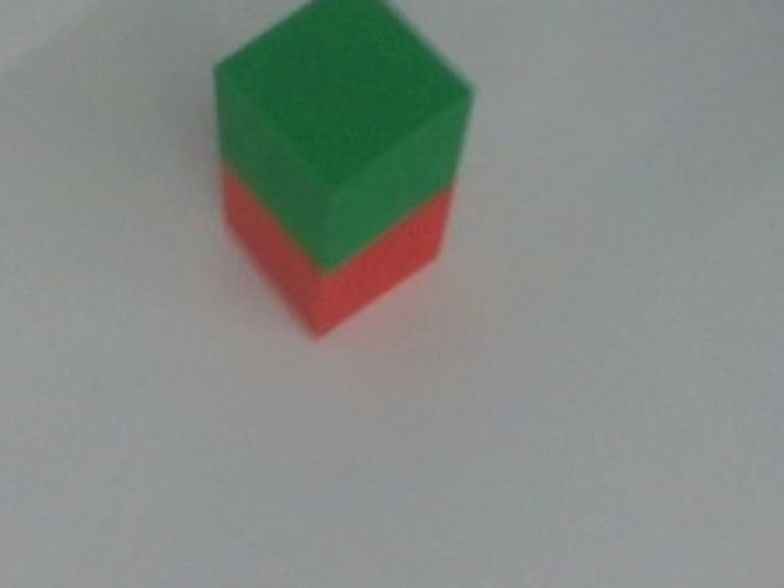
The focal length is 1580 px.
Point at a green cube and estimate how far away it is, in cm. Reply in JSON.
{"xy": [341, 103], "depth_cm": 42.3}
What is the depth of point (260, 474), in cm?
47.6
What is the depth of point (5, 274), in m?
0.500
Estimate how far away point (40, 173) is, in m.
0.518
